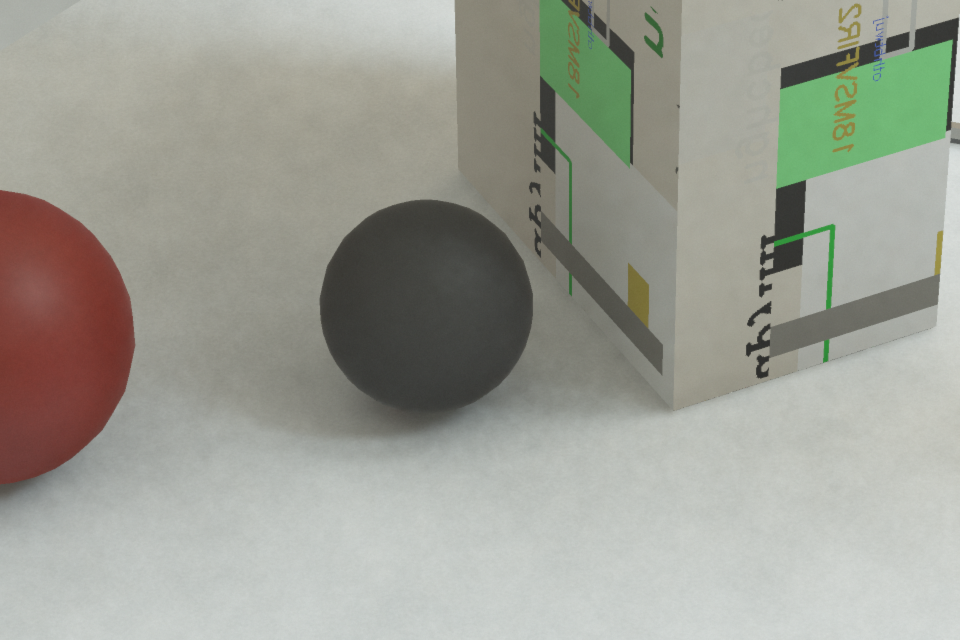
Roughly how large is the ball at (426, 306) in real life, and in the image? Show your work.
Physical span ≈ 4.2 cm
Edges: (426, 200), (426, 412)
Span in pixels = 412 - 200 = 212 px
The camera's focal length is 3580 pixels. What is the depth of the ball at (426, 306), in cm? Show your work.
Depth = focal length · physical span / span in pixels = 3580 · 4.2 / 212 = 70.9 cm
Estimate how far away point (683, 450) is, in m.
0.71
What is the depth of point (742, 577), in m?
0.68
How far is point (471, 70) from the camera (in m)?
0.77
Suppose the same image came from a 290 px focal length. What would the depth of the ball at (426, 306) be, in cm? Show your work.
Depth = focal length · physical span / span in pixels = 290 · 4.2 / 212 = 5.7 cm
